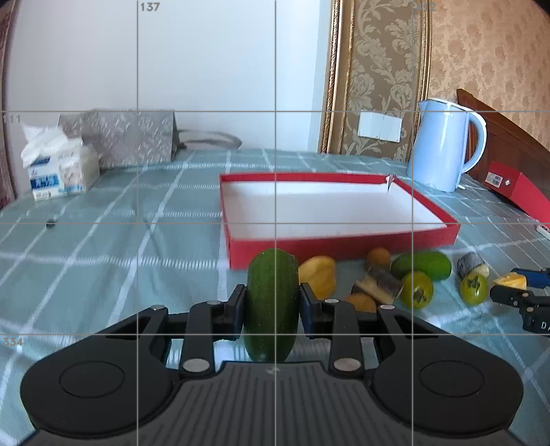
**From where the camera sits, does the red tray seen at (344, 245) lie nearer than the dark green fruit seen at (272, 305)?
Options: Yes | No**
No

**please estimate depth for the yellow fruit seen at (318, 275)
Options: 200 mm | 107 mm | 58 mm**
200 mm

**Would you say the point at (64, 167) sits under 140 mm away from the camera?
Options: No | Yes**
No

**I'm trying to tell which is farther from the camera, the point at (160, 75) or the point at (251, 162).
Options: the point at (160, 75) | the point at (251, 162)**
the point at (160, 75)

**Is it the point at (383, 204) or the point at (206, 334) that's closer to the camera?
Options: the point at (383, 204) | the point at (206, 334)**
the point at (206, 334)

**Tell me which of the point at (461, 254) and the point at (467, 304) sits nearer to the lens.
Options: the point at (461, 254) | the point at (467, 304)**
the point at (467, 304)

